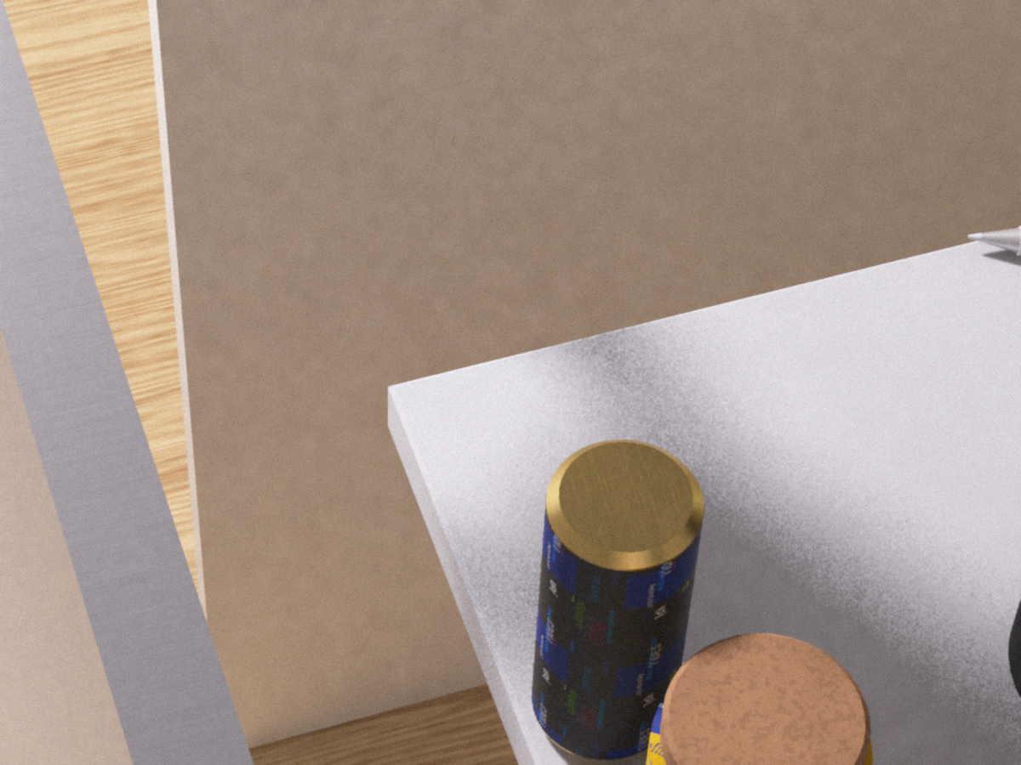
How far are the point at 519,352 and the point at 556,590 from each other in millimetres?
808

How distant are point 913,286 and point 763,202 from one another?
0.556m

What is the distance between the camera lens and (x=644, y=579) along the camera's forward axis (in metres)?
1.036

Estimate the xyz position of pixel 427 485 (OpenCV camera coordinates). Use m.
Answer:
(-0.032, 0.040, 1.208)

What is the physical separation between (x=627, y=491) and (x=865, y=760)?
0.118m

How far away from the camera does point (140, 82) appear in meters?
2.486

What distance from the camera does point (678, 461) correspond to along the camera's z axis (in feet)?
3.462

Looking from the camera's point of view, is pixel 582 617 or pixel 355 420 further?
pixel 355 420

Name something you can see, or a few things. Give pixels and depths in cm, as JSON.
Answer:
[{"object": "can", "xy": [613, 595], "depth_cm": 104.3}]

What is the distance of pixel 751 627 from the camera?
1172 mm

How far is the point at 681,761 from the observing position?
3.301 ft

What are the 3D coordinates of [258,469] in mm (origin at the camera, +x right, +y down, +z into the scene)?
(-151, 52, 1871)

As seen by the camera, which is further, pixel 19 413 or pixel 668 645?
pixel 668 645

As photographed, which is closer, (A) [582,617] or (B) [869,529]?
(A) [582,617]

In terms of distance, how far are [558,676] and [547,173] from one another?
677mm

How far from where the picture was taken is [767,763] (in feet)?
3.300

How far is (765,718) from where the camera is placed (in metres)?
1.016

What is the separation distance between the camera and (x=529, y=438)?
1222mm
